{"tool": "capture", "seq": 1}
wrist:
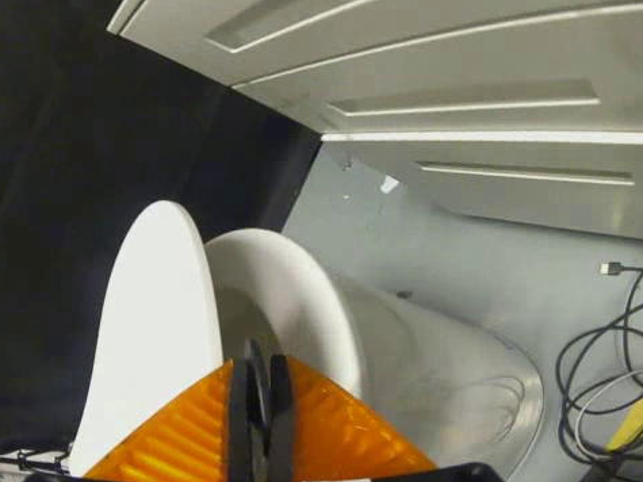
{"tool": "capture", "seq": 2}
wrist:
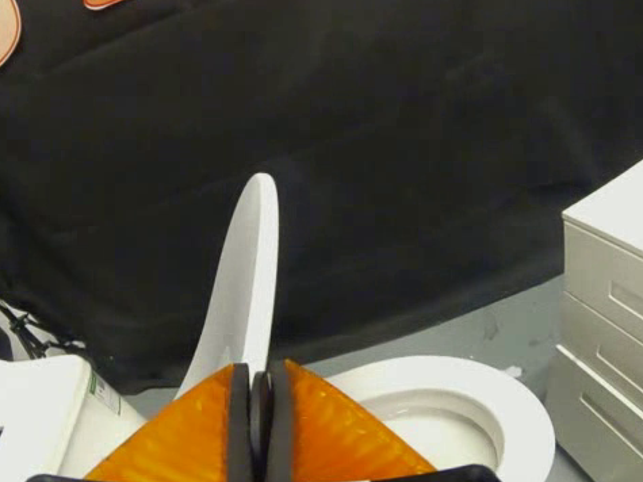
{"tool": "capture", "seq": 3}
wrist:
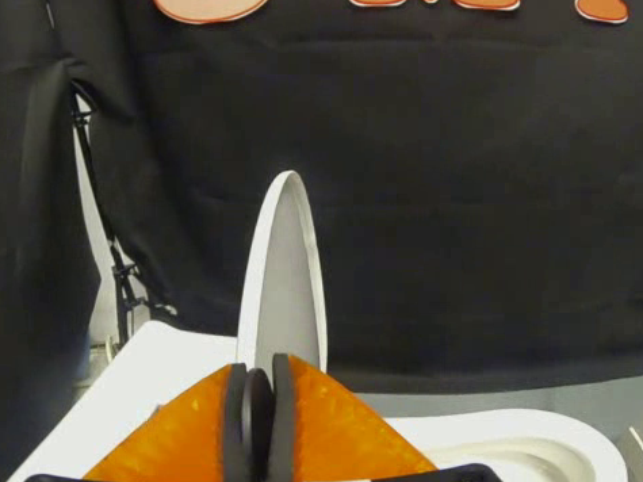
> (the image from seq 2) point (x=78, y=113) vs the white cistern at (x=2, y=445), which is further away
point (x=78, y=113)
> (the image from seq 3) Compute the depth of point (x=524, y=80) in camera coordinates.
943mm
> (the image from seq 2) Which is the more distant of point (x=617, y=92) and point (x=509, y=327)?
point (x=509, y=327)
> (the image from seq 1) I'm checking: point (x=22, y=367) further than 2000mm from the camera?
no
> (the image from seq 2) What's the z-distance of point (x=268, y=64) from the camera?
962mm
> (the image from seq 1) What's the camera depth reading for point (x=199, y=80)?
1146mm
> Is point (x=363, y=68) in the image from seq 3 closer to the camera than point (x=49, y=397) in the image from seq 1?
yes
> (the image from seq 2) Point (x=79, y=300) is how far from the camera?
1326mm
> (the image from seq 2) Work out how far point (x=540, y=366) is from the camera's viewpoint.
1276mm
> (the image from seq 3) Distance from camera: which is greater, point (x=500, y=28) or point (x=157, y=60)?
point (x=157, y=60)
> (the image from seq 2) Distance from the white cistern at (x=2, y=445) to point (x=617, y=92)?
1836mm
